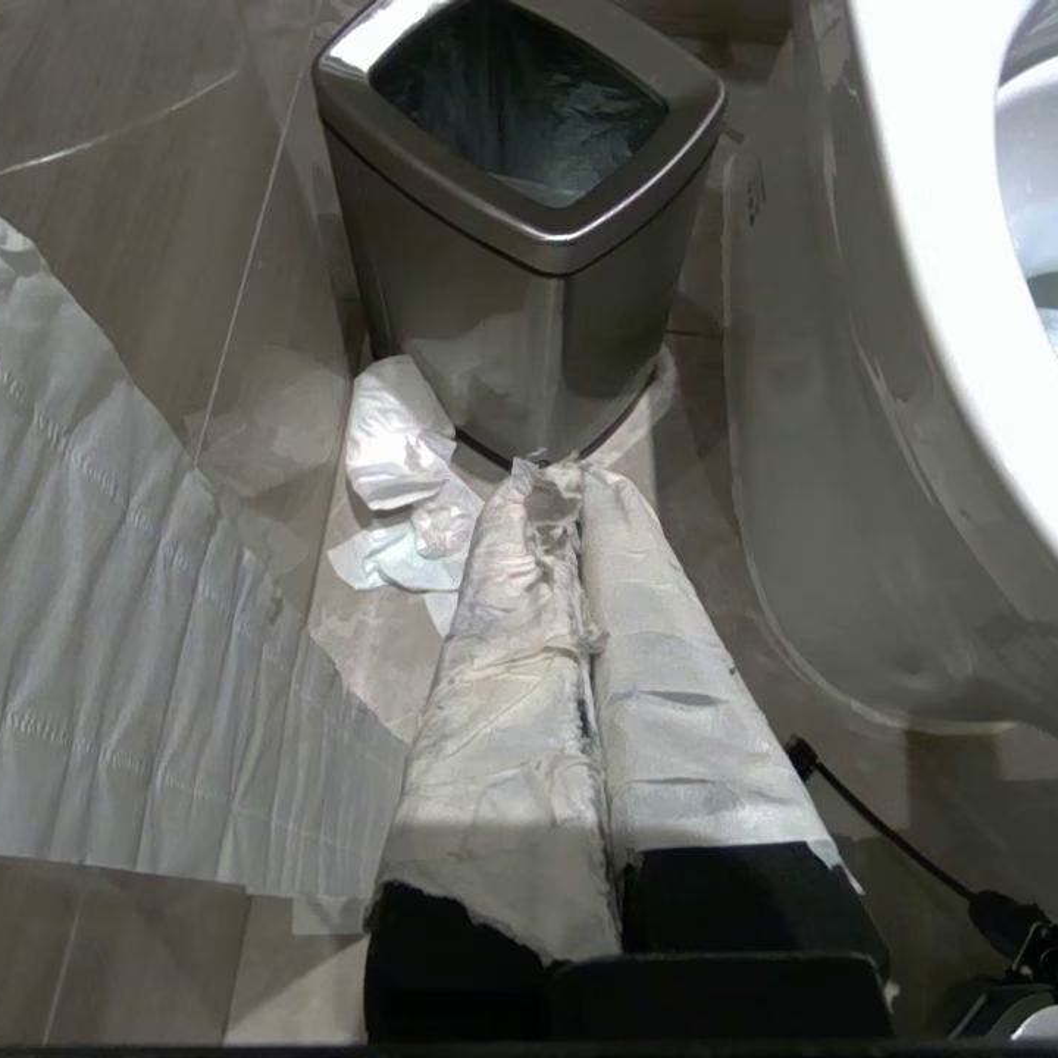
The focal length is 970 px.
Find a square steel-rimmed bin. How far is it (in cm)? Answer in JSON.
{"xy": [504, 296], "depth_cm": 57.0}
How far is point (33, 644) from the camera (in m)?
0.176
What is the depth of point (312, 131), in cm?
62.4
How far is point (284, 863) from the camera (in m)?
0.354
